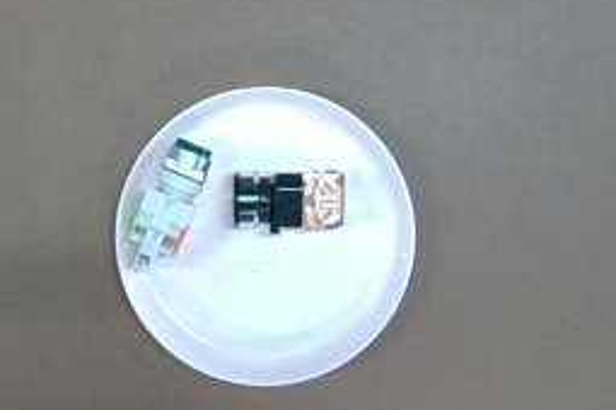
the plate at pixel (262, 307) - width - 0.19 m
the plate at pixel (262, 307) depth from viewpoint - 0.60 m
